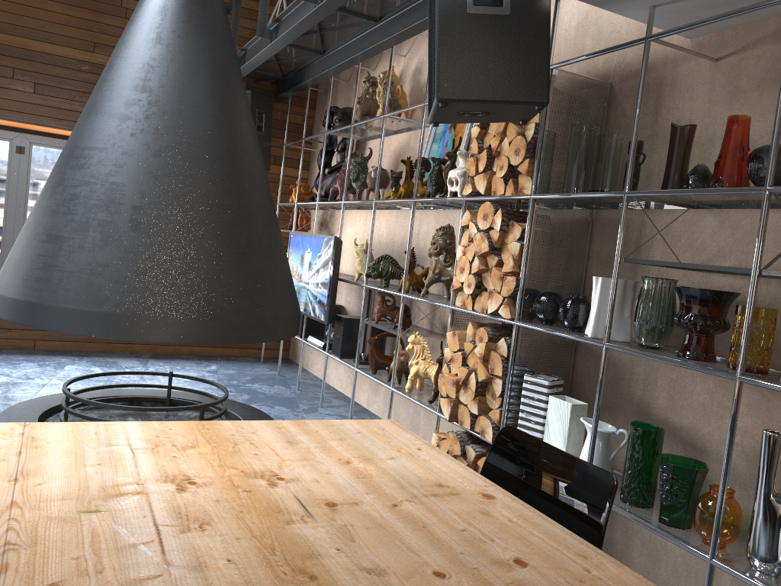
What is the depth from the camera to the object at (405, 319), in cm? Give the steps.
Edges: (404, 305), (404, 331)
True size across the line of sight ≈ 16.7 cm
Apparent size = 331 − 305 = 26 px
Focal length ≈ 680 px
Distance from the camera = focal length × true size / apparent size = 680 × 16.7 / 26 = 436.8 cm
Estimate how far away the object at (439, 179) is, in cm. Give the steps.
Edges: (439, 158), (433, 197)
True size across the line of sight ≈ 23.6 cm
Apparent size = √((439 − 433)² + (197 − 158)²) = 39 px
Distance from the camera = focal length × true size / apparent size = 680 × 23.6 / 39 = 411.5 cm
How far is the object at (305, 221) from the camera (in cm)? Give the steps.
Edges: (305, 208), (303, 231)
True size across the line of sight ≈ 22.0 cm
Apparent size = √((305 − 303)² + (231 − 208)²) = 23 px
Distance from the camera = focal length × true size / apparent size = 680 × 22.0 / 23 = 650.4 cm
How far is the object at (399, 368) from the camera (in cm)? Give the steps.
Edges: (404, 350), (388, 382)
True size across the line of sight ≈ 22.7 cm
Apparent size = √((404 − 388)² + (382 − 350)²) = 36 px
Distance from the camera = focal length × true size / apparent size = 680 × 22.7 / 36 = 428.8 cm
